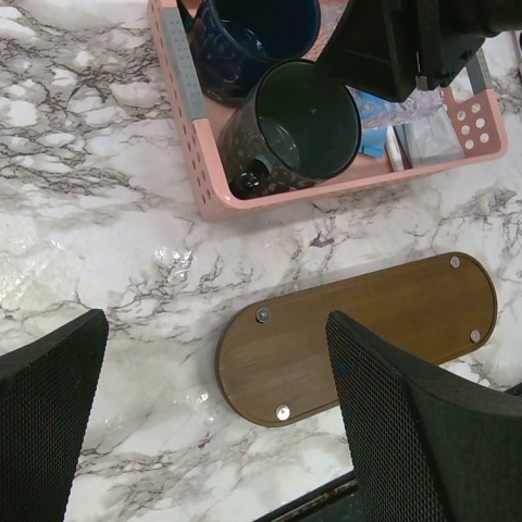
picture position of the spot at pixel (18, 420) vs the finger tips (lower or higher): lower
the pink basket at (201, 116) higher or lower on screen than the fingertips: higher
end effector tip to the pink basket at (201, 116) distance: 0.18 meters
